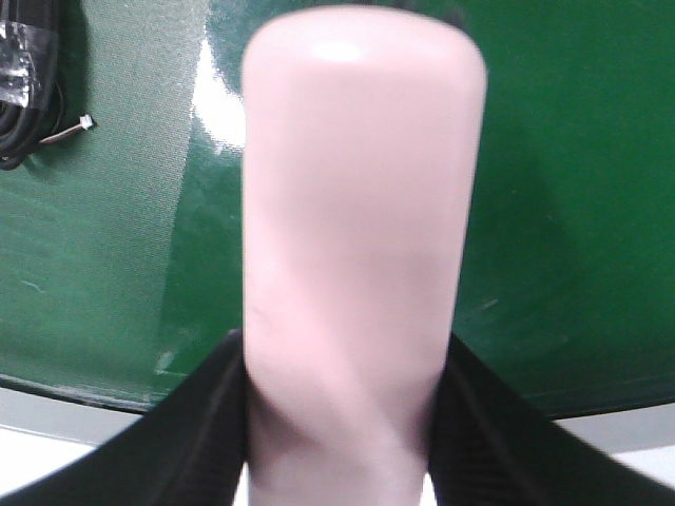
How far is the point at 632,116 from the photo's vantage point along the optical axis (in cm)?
24.8

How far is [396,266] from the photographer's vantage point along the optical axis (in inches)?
3.57

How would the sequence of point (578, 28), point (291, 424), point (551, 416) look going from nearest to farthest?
point (291, 424)
point (578, 28)
point (551, 416)

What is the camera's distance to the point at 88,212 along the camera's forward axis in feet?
0.887

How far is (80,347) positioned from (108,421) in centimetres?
4.3

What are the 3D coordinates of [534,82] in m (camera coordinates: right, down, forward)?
(0.092, -0.072, 0.248)

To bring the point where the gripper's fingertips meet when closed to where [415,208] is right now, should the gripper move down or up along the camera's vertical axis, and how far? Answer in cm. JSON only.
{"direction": "up", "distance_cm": 3.5}

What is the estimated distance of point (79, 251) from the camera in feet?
0.899

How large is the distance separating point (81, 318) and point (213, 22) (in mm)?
168

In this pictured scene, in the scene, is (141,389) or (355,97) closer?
(355,97)

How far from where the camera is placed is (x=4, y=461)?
0.252 meters

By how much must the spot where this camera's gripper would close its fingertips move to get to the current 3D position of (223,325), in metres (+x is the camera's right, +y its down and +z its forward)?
(-0.061, 0.018, 0.157)

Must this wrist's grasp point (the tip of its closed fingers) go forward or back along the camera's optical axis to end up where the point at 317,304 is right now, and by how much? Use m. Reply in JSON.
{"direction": "back", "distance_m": 0.027}

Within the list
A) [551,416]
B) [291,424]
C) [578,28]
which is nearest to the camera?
[291,424]

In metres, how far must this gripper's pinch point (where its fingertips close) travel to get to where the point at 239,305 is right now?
0.155

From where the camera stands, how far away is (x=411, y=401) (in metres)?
0.103

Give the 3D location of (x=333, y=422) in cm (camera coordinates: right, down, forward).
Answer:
(-0.1, 3.6, 10.0)

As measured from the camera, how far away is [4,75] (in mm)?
227

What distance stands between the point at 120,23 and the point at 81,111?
4.7cm

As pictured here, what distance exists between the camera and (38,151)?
10.44 inches

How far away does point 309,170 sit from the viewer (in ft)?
0.281

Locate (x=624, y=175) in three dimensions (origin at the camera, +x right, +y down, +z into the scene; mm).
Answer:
(138, -29, 253)

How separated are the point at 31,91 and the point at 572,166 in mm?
251

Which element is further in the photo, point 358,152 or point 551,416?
point 551,416

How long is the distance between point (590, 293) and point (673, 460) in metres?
0.081

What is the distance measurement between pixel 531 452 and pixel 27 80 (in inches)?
9.71
